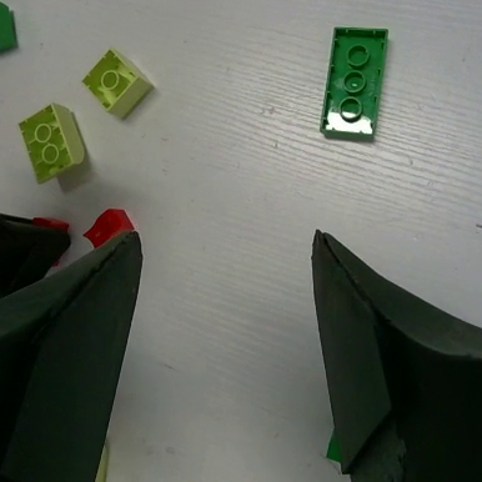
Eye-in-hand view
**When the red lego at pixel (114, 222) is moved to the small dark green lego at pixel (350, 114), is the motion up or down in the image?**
up

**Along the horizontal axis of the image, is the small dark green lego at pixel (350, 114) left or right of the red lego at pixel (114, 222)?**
right

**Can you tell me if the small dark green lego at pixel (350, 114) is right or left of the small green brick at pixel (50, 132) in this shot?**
right

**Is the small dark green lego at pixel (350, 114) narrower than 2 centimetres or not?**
no

